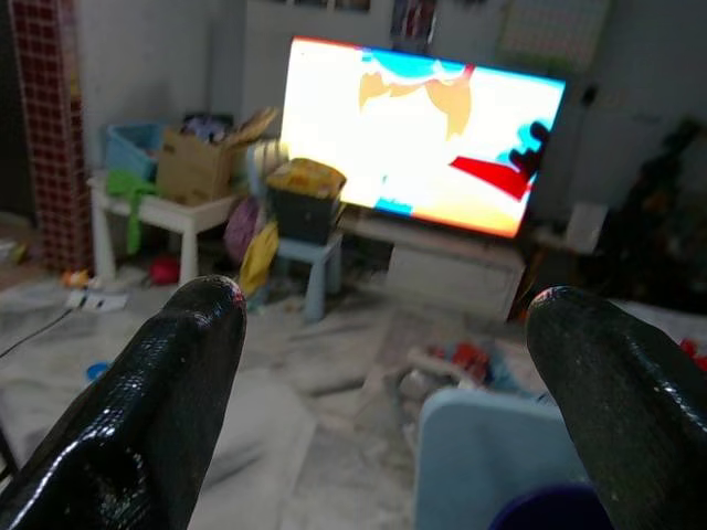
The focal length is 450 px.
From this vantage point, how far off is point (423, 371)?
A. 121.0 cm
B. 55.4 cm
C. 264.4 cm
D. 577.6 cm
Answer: A
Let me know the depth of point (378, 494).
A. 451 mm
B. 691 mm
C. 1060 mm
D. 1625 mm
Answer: C
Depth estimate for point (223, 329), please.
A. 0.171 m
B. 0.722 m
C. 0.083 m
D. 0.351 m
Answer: C
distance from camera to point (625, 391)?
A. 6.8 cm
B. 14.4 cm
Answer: A
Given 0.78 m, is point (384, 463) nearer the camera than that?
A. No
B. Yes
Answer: A
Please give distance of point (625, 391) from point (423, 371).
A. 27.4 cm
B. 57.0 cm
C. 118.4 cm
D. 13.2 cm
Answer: C
